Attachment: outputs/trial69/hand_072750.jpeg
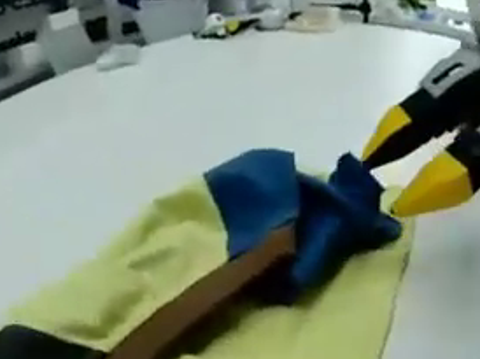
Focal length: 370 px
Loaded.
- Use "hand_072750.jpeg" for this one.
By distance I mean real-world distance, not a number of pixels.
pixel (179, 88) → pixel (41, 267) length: 18.0 inches.
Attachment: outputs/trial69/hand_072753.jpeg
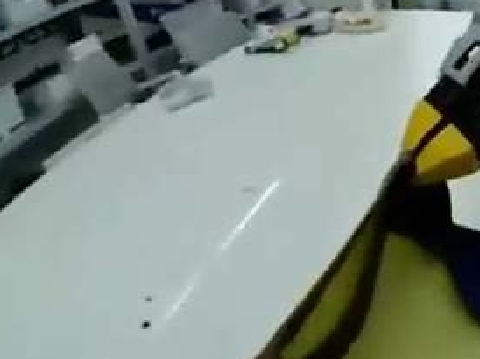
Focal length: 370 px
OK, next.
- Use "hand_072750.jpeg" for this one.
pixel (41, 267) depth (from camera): 9.1 inches.
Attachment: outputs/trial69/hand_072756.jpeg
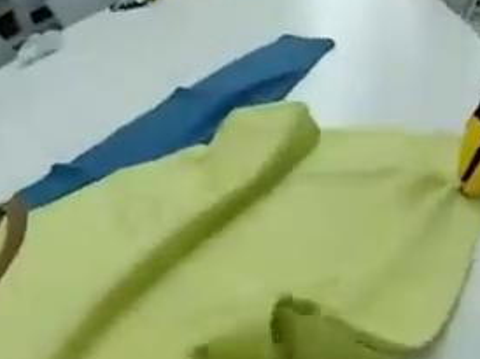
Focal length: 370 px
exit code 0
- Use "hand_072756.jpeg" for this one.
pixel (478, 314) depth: 6.1 inches.
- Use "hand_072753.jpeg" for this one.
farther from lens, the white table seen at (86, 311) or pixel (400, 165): The white table seen at (86, 311).
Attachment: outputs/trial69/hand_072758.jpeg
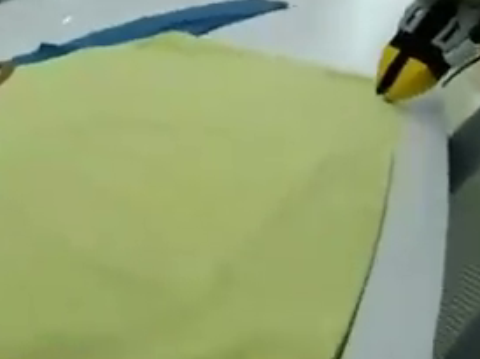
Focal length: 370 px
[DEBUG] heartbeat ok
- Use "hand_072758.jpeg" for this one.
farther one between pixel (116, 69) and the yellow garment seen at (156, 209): Pixel (116, 69).
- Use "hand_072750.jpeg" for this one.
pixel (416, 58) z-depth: 33.5 inches.
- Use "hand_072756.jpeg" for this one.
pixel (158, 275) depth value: 7.8 inches.
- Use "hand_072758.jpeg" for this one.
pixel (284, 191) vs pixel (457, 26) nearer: Pixel (284, 191).
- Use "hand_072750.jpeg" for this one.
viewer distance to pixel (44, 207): 12.2 inches.
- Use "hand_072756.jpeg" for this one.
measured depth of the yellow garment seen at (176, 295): 7.4 inches.
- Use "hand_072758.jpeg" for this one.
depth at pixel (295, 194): 8.2 inches.
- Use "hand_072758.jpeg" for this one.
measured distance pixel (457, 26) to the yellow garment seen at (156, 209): 11.7 inches.
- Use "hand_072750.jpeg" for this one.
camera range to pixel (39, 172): 15.1 inches.
